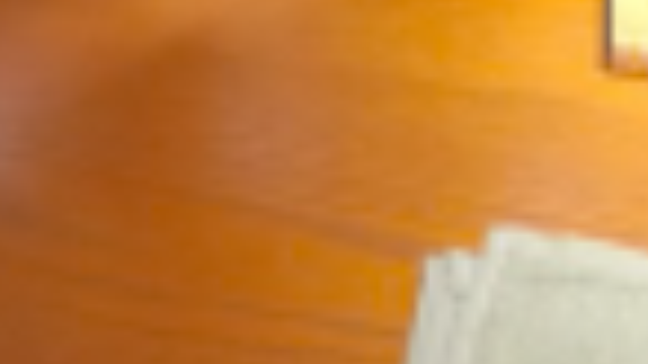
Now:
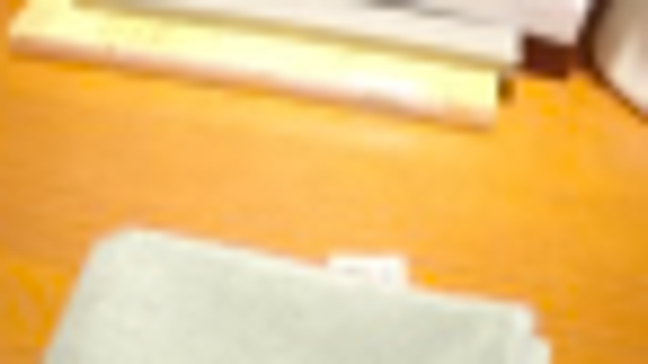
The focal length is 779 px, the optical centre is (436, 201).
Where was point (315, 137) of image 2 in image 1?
out of view
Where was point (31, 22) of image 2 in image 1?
[630, 34]
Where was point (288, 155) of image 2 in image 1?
out of view
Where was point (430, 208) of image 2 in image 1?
out of view
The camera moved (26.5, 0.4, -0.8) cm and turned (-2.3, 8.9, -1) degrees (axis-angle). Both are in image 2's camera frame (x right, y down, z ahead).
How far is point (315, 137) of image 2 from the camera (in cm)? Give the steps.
Same point in image 1: out of view, so can't triangulate
Estimated depth ≈ 37.7 cm
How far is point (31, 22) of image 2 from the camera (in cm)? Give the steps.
Same point in image 1: (630, 34)
Lens distortion: too large to triangulate
Estimated depth ≈ 38.5 cm
